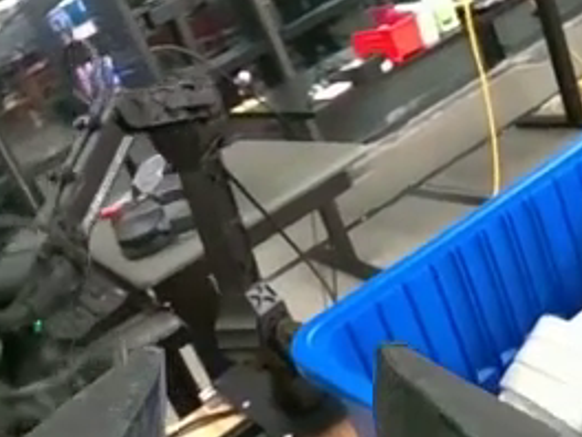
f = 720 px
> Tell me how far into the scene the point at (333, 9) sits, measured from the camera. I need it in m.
4.253 metres
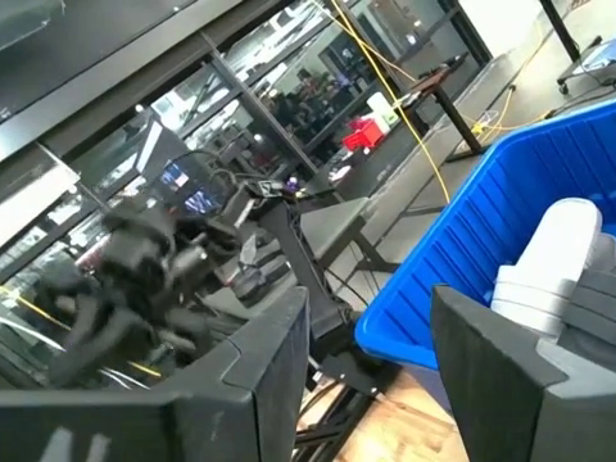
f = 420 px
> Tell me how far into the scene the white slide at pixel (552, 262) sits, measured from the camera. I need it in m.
0.507 metres
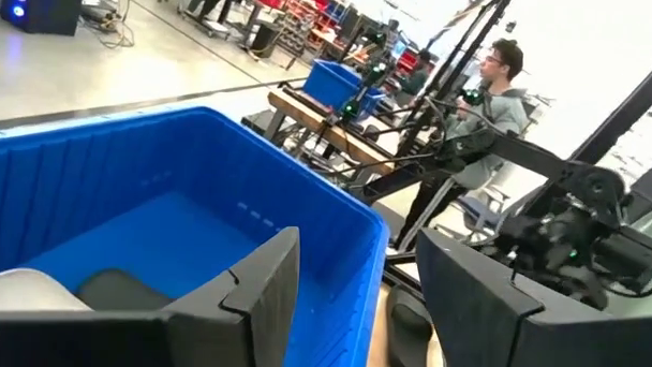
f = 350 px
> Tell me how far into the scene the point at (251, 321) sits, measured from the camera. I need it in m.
0.061 metres
